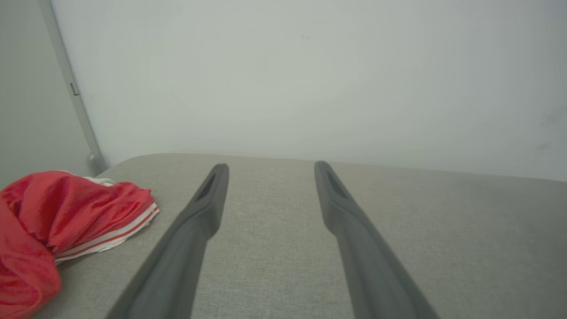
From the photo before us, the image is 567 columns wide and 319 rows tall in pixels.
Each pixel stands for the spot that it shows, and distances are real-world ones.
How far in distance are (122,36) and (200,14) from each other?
22.6 centimetres

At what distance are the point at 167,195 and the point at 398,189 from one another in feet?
1.274

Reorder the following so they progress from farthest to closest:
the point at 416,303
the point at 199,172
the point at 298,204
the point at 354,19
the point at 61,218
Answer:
the point at 354,19
the point at 199,172
the point at 298,204
the point at 61,218
the point at 416,303

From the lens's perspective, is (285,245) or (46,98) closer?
(285,245)

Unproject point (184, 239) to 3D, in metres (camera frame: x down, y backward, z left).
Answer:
(0.027, -0.067, 0.030)

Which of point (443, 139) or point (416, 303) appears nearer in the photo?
point (416, 303)

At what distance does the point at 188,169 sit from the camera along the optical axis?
42.5cm

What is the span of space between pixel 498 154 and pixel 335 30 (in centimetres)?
62.1

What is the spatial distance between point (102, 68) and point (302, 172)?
2.095 feet

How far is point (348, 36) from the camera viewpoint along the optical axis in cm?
52.6

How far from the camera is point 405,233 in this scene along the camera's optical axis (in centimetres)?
28.4

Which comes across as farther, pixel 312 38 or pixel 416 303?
pixel 312 38

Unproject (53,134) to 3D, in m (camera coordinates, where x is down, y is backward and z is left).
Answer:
(-0.050, -0.567, 0.626)

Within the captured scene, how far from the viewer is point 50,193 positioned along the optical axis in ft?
0.715

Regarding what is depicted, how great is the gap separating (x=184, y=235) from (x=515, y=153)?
929 mm

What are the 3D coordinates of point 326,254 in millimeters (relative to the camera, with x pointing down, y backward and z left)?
(118, -251, -51)

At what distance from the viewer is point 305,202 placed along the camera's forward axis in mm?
335

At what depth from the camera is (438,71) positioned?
54.6 cm

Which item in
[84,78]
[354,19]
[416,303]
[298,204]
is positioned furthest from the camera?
[84,78]

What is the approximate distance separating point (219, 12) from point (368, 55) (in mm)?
382

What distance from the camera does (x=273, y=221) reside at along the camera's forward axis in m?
0.295

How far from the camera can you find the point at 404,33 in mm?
514

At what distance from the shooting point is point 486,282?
0.737 ft
